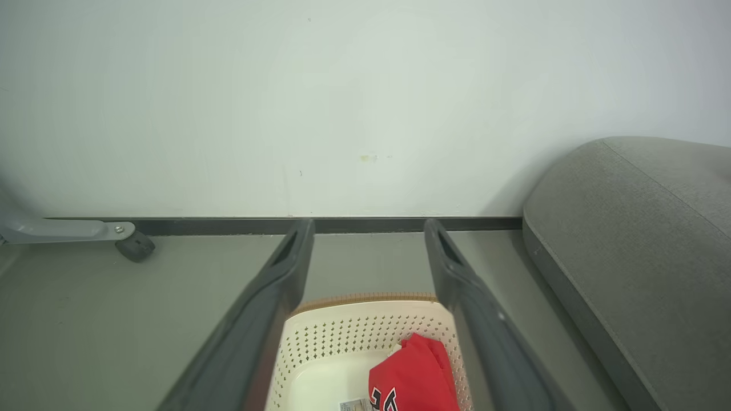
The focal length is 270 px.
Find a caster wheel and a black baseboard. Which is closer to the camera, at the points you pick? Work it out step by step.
Caster wheel: pixel (135, 247), depth ~ 48.0 cm
Black baseboard: pixel (377, 224), depth ~ 63.9 cm
Compare the depths: 48.0 < 63.9
Closer to the camera: caster wheel
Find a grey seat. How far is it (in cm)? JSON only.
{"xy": [628, 209], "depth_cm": 41.5}
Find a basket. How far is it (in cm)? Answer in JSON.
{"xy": [341, 334], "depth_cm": 41.0}
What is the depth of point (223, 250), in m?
0.555
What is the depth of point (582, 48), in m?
0.433
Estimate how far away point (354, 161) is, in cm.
51.7
